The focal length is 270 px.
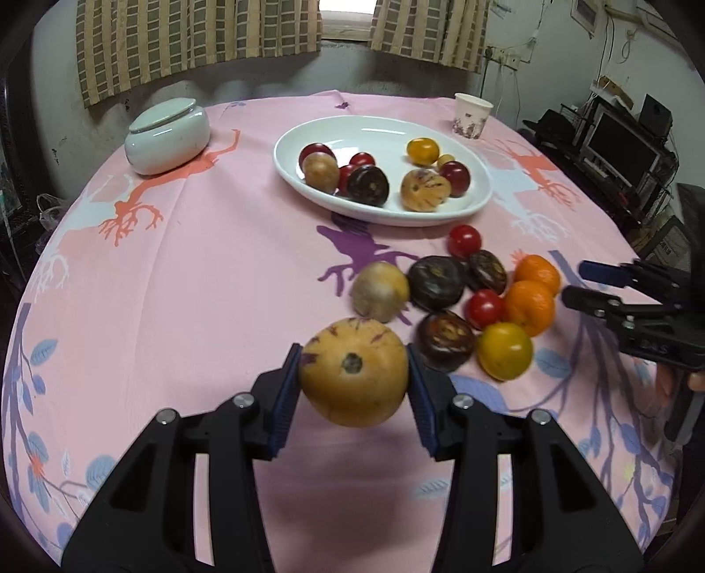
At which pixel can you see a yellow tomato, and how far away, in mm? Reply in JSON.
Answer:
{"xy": [505, 350], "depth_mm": 148}

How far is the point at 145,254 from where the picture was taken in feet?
0.65

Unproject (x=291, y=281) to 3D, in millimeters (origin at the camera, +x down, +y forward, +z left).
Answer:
(1, 200, 46)

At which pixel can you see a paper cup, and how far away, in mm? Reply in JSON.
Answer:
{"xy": [471, 115], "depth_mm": 374}

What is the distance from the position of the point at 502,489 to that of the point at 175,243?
32.3 cm

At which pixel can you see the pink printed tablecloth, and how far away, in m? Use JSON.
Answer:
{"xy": [198, 273], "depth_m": 0.193}

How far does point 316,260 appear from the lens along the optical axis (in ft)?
0.70

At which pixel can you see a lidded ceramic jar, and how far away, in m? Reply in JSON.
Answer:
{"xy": [167, 135], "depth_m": 0.255}

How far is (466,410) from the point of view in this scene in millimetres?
71

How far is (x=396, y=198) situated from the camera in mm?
270

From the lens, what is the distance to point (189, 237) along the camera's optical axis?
0.21m

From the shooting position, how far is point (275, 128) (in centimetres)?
36.4

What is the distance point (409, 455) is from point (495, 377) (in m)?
0.08

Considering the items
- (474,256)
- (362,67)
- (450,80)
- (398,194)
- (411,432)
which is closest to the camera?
(411,432)

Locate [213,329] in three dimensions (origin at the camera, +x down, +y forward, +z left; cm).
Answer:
(3.4, 16.9, 9.6)

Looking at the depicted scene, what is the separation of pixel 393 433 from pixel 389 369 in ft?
0.24

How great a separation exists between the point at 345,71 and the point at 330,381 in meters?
1.08

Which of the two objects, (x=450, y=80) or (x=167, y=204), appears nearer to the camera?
(x=167, y=204)

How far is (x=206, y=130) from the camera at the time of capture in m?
0.32

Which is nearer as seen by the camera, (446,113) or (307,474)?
(307,474)

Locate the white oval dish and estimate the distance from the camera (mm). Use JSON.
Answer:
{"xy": [387, 127], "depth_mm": 362}

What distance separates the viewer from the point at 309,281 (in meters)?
0.20
